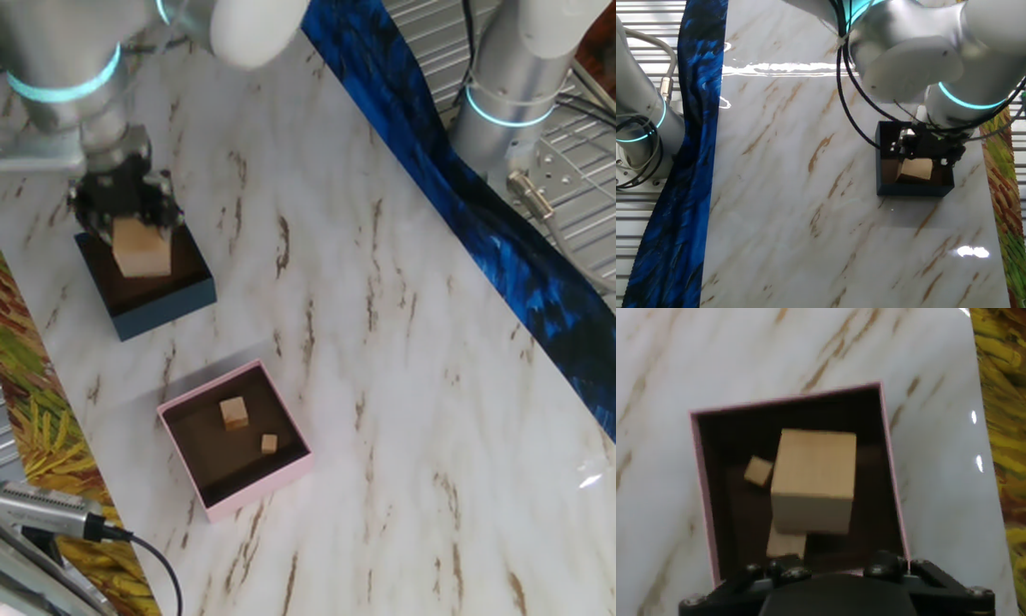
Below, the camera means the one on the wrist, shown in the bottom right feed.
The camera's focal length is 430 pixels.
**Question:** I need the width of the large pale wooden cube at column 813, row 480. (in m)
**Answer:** roughly 0.059 m

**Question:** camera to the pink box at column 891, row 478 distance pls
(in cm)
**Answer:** roughly 33.5 cm

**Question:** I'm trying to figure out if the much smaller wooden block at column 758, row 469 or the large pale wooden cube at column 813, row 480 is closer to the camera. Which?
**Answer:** the large pale wooden cube

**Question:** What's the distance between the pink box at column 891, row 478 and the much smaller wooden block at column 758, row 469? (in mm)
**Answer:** roughly 113 mm

